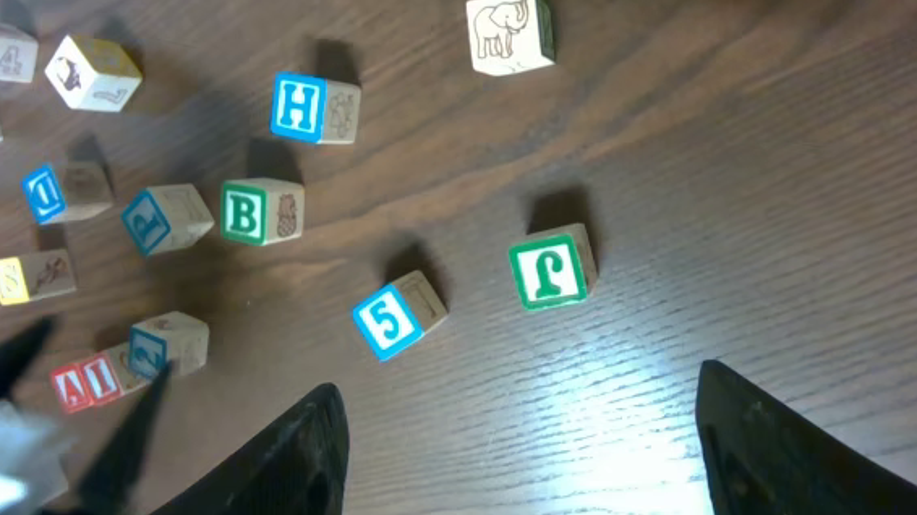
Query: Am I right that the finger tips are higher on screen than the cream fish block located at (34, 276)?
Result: No.
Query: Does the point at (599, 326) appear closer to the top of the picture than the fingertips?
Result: Yes.
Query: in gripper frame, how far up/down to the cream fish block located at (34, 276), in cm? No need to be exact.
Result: Down 10 cm.
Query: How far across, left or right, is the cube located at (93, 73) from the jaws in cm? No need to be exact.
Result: Left 23 cm.
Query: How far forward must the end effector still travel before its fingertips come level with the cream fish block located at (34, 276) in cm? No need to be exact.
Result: 22 cm.
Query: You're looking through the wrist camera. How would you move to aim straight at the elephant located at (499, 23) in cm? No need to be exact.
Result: Left 0 cm, up 6 cm.
